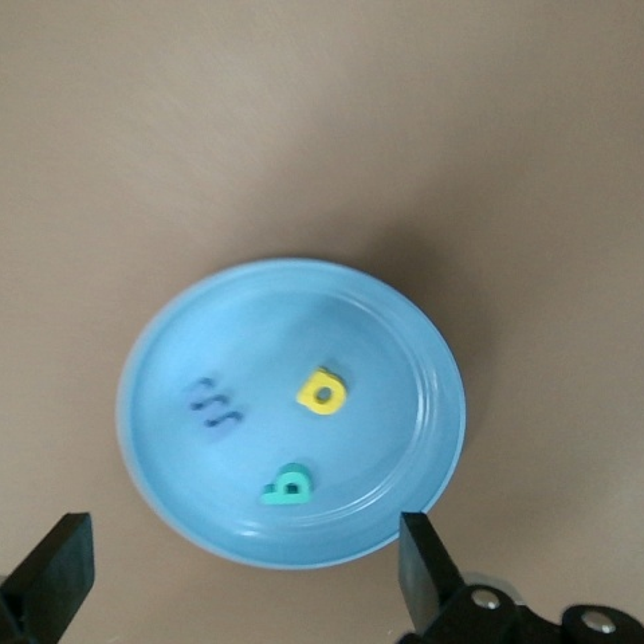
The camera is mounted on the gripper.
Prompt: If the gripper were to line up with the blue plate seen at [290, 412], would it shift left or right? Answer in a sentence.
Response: Horizontally, the blue plate seen at [290, 412] is offset from the gripper to the right.

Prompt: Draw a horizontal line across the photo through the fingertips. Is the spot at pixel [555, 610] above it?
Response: No.

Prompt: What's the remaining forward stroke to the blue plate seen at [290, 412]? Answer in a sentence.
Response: Along the tool axis, the blue plate seen at [290, 412] sits beyond the tool tip by 157 millimetres.

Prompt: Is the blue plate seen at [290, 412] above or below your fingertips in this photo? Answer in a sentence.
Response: The blue plate seen at [290, 412] appears above the fingertips in the photo.

